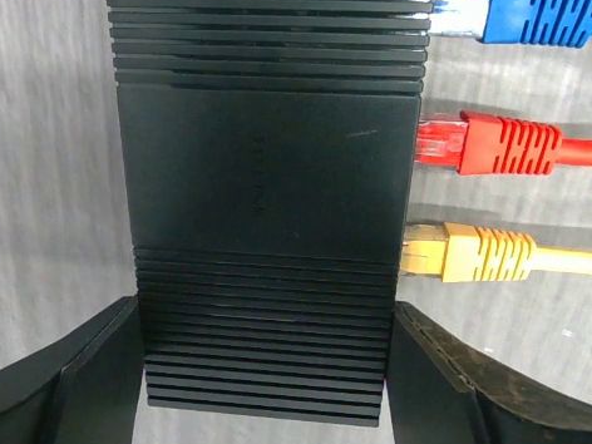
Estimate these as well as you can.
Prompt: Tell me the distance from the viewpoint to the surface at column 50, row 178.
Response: approx. 0.152 metres

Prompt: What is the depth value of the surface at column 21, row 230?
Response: approx. 0.159 metres

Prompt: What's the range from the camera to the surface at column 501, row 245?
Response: approx. 0.141 metres

